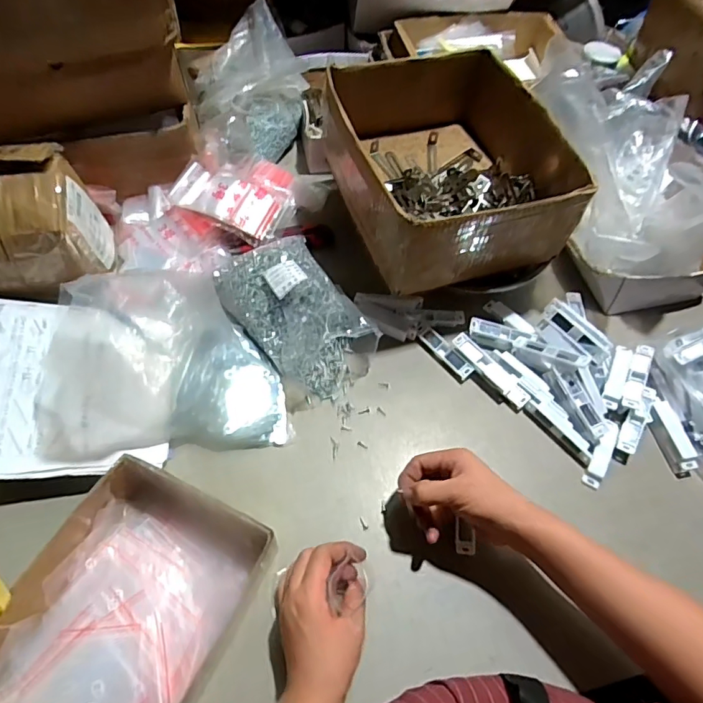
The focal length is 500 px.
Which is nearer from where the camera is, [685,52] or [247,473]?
[247,473]

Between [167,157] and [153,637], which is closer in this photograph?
[153,637]

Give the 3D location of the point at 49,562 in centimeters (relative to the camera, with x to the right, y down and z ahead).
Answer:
(-27.2, 19.0, 44.8)

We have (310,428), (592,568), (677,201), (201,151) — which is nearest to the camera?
(592,568)

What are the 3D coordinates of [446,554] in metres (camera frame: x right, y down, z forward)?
(0.100, 0.212, 0.521)

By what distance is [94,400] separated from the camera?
1.853 ft

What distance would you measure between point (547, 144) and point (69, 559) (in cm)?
71.6

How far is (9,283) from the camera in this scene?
0.589m

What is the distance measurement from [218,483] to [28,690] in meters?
0.232

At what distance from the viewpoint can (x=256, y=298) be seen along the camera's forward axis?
0.619m

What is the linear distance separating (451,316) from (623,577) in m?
0.368

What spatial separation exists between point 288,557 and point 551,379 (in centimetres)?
37.8

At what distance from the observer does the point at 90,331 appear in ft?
1.959

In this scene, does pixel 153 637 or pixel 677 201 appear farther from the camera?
pixel 677 201

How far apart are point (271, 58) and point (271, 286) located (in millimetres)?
418

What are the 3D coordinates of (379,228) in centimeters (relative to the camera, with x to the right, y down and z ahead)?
(3.3, -14.7, 59.2)

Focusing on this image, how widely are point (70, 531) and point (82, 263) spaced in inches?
12.81

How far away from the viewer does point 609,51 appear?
2.784ft

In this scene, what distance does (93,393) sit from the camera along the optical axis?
56.8 cm

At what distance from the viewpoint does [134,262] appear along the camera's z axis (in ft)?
2.261

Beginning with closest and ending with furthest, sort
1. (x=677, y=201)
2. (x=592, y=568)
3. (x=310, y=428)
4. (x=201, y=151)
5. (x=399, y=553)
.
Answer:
(x=592, y=568), (x=399, y=553), (x=310, y=428), (x=677, y=201), (x=201, y=151)

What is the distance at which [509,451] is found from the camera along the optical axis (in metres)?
0.597

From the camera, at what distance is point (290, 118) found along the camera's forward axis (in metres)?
0.822
